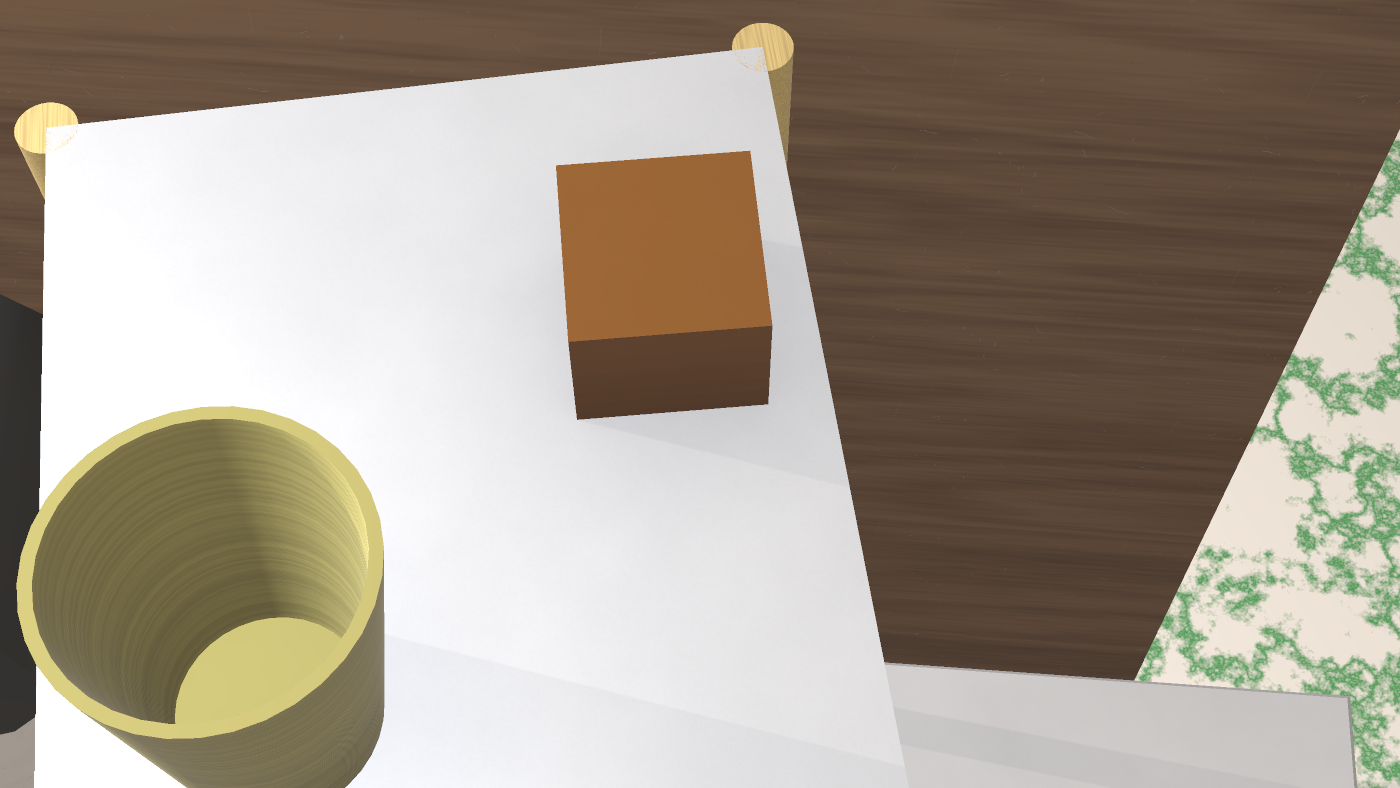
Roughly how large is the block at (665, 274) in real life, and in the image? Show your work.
True size ≈ 6.3 cm
Edge pixels: (656, 158), (676, 411)
Apparent size = √((676 − 656)² + (411 − 158)²) = 254 px
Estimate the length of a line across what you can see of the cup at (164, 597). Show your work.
True size ≈ 7.2 cm
Edge pixels: (17, 597), (383, 597)
Apparent size = 383 − 17 = 366 px
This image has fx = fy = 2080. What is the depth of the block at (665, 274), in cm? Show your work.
Depth = focal length × true size ÷ apparent size = 2080 × 6.3 ÷ 254 = 51.6 cm
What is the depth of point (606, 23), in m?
1.005
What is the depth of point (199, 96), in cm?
108.3
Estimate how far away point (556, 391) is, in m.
0.527
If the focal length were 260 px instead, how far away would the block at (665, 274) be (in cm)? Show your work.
Depth = focal length × true size ÷ apparent size = 260 × 6.3 ÷ 254 = 6.4 cm
